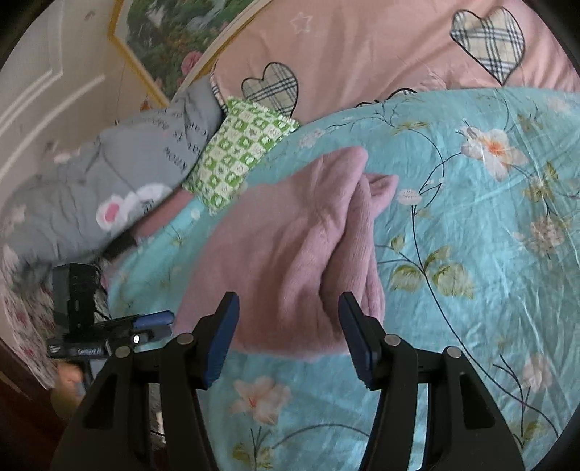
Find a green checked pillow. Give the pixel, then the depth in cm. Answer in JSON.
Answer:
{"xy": [239, 148], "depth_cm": 57.4}

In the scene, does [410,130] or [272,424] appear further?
[410,130]

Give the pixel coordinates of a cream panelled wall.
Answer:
(47, 86)

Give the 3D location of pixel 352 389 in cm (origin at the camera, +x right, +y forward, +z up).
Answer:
(4.8, 13.5, -11.3)

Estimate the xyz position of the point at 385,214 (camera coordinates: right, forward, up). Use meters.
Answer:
(0.114, 0.245, 0.030)

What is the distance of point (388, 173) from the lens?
280 millimetres

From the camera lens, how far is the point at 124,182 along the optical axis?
444 millimetres

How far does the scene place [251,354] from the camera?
0.20m

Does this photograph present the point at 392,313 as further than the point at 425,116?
No

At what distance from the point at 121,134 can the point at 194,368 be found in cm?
70.2

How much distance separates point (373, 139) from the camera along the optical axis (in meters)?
0.34

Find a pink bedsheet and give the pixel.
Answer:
(362, 47)

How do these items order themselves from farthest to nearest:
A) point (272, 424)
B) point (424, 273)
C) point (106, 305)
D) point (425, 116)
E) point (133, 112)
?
1. point (133, 112)
2. point (106, 305)
3. point (425, 116)
4. point (424, 273)
5. point (272, 424)

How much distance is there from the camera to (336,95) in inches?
17.27

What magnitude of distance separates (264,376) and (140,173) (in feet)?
1.84

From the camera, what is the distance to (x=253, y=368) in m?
0.19

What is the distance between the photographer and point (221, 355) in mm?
80

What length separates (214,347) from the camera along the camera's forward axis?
7.5 cm

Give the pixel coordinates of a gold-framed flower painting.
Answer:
(174, 32)

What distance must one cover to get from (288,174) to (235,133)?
0.26m

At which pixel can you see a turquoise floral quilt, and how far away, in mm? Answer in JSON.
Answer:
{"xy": [471, 217], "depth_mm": 173}

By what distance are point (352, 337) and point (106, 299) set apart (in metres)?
0.69

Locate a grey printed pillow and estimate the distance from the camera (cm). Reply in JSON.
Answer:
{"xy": [120, 170], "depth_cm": 44.2}
